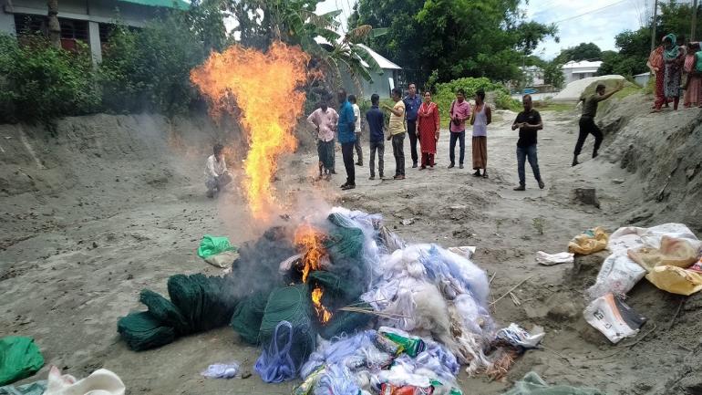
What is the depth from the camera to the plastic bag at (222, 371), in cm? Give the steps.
Edge pixels: (201, 372), (239, 370)
Actual span parallel to the image plane ≈ 35.3 cm
Apparent span = sqrt((239 - 201)^2 + (372 - 370)^2) = 38 px
Focal length ≈ 440 px
Distance from the camera = focal length * actual span / apparent span = 440 * 35.3 / 38 = 408.7 cm
